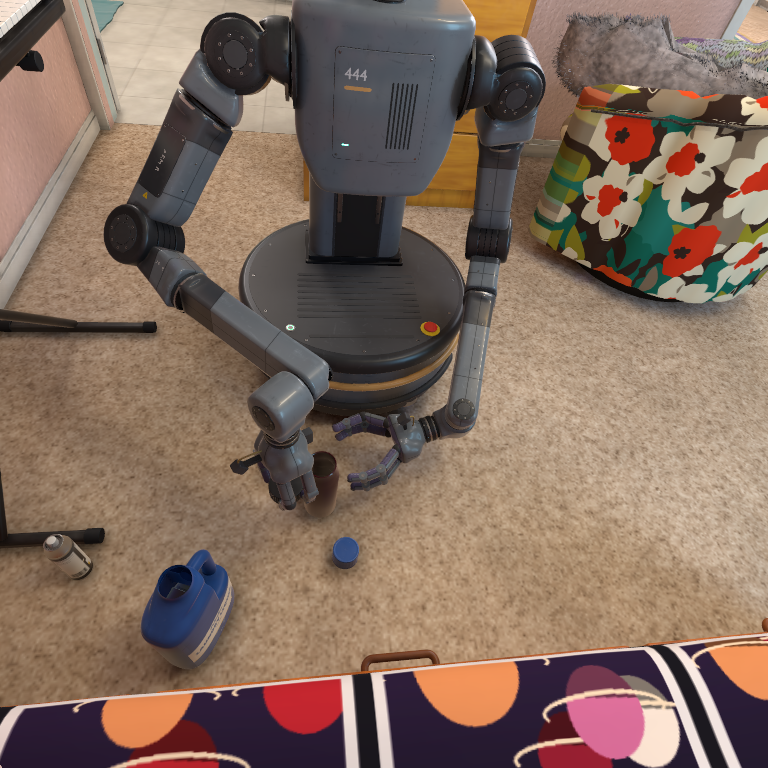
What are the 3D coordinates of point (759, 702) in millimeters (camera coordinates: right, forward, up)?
(355, 470, -301)

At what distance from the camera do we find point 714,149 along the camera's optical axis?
1325 millimetres

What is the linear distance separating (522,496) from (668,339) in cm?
86.9

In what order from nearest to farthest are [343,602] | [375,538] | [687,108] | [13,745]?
[13,745] → [343,602] → [375,538] → [687,108]

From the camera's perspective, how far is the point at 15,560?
1.013m

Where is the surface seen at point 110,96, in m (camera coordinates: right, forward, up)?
(-1.172, 2.132, 1.232)

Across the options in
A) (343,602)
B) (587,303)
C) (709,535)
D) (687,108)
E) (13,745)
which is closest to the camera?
(13,745)

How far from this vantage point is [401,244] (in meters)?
1.405

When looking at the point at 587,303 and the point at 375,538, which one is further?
the point at 587,303

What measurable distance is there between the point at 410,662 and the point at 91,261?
1501 millimetres

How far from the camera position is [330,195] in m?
1.172

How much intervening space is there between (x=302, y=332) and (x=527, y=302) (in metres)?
0.904

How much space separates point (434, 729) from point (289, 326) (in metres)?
0.881

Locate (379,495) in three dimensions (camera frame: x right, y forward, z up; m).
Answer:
(-0.011, 1.196, -0.268)

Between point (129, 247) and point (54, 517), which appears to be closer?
point (129, 247)

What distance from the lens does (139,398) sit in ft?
4.239

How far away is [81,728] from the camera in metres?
0.404

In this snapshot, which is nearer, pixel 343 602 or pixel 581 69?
pixel 343 602

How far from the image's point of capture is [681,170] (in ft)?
4.586

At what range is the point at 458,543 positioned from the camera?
1.142 m

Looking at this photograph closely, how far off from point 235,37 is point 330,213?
0.474 metres

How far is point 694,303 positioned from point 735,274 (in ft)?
0.740

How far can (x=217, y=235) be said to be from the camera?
5.761 feet
